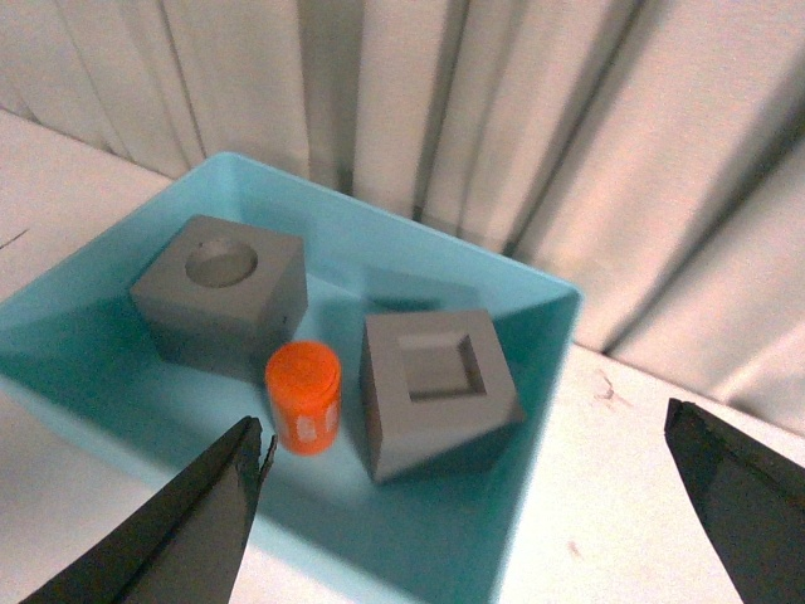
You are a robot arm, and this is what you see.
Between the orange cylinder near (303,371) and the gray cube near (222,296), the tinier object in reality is the orange cylinder.
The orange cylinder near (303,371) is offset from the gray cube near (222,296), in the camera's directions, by 0.062 m to the right, 0.048 m down and 0.030 m back.
